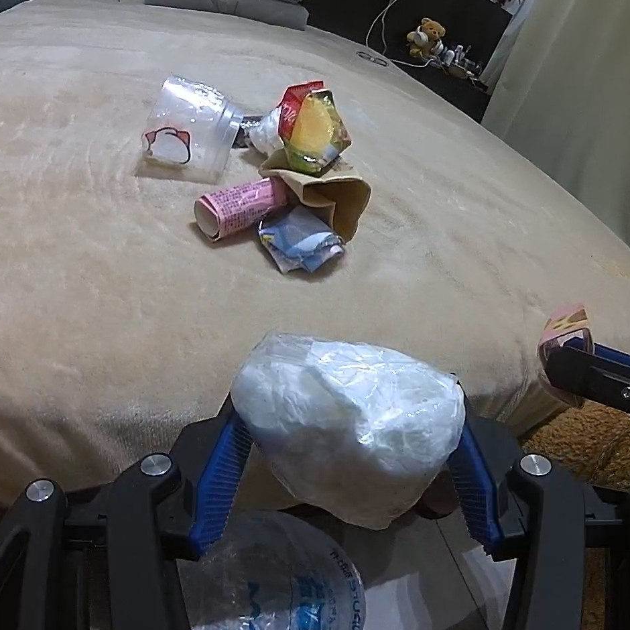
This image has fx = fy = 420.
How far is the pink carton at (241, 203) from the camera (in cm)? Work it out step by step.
Real size ≈ 3.1 cm
Edges: (236, 185), (248, 227)
Size in the image = √((248 − 236)² + (227 − 185)²) = 44 px
Depth = focal length × real size / size in the image = 420 × 3.1 / 44 = 29.6 cm
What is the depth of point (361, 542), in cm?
58.7
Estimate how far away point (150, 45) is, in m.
0.54
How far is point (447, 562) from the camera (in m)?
0.60
